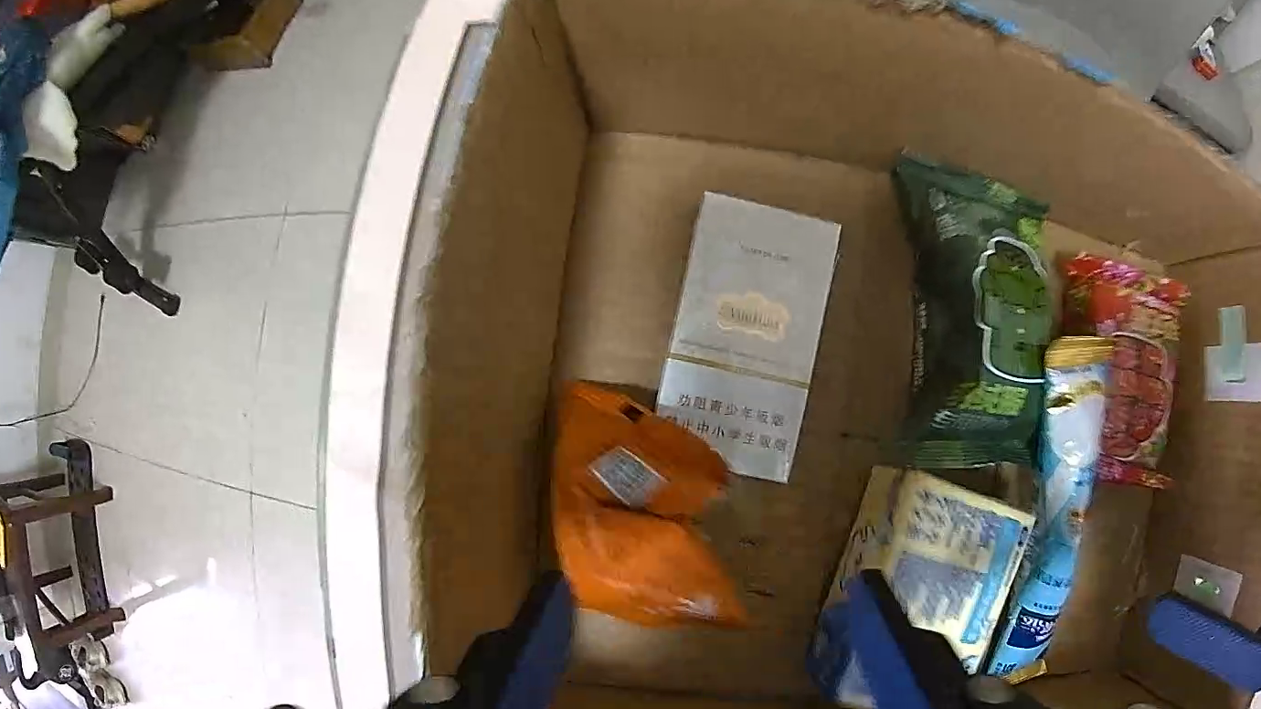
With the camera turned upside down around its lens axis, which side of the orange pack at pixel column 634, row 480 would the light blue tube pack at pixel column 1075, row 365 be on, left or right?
Left.
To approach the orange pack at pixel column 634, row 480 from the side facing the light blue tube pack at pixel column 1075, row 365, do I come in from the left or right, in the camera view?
Right.
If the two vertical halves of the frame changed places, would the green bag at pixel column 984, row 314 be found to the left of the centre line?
Yes.
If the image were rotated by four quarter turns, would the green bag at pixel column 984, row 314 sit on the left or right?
Right.
